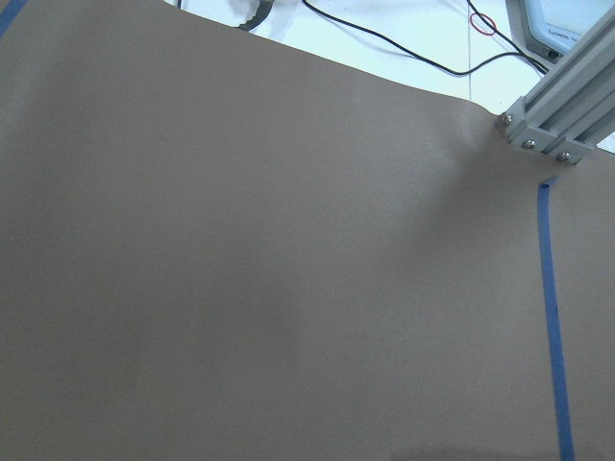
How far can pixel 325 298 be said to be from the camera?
0.263m

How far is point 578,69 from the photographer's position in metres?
0.297

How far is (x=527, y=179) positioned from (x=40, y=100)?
0.344 m

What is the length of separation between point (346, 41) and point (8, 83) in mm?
373

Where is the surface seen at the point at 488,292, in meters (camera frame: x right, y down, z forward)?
(0.120, 0.039, 0.296)

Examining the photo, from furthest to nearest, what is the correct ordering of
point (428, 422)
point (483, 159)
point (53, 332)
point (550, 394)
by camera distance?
point (483, 159) > point (550, 394) > point (428, 422) > point (53, 332)

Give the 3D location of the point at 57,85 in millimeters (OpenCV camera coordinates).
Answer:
(-155, -91, 276)

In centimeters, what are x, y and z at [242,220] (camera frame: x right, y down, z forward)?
(-4.0, -0.8, 27.1)

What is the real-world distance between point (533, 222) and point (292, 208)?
0.606ft

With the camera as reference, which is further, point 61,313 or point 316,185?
point 316,185

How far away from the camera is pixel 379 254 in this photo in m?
0.286

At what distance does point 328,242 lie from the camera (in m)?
0.280

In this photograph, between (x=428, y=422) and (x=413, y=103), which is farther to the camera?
(x=413, y=103)

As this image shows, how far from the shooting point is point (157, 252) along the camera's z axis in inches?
9.79

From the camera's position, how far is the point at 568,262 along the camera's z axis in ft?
1.067

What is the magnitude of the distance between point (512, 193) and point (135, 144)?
269mm

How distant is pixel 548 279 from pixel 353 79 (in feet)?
0.671

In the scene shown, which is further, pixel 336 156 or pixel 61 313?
pixel 336 156

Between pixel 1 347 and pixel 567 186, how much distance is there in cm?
39.4

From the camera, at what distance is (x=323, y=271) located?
0.887 feet

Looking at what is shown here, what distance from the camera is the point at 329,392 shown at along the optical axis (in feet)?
0.792

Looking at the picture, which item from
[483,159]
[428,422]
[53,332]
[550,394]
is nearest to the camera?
[53,332]

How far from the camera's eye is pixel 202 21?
0.330m
